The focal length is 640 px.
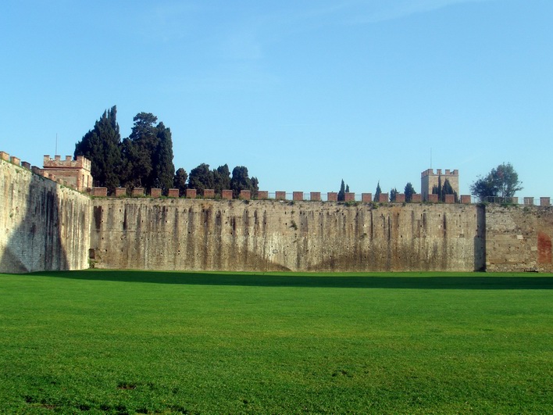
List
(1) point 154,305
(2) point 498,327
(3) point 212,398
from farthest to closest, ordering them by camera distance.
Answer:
(1) point 154,305 > (2) point 498,327 > (3) point 212,398

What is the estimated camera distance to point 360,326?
9.56 metres

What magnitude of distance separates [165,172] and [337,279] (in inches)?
1164

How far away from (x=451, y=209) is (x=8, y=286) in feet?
90.9

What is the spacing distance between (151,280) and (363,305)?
1174 cm

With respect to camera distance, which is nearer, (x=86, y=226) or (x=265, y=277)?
(x=265, y=277)

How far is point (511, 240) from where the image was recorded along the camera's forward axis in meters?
38.0

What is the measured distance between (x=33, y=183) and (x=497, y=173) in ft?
195

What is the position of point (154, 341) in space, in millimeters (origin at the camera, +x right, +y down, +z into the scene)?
(-1532, 1684, 7950)

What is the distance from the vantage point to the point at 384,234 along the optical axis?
123ft

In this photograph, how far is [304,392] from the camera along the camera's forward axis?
5746 millimetres

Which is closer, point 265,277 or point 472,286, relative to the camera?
point 472,286

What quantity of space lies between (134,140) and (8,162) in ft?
104

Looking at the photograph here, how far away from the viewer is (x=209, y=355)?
7.22 m

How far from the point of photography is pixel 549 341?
326 inches

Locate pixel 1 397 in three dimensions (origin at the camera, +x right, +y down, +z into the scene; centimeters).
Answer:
(-235, 162, 541)

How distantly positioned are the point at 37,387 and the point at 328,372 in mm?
2804

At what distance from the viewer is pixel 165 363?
677 cm

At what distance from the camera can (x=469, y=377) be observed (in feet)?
20.8

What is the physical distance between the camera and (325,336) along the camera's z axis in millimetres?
8595

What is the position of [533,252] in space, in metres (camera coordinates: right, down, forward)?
(15.25, 2.69, 37.88)

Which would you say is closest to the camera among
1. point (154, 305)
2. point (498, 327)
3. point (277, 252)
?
point (498, 327)

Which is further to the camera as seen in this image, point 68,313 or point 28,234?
point 28,234
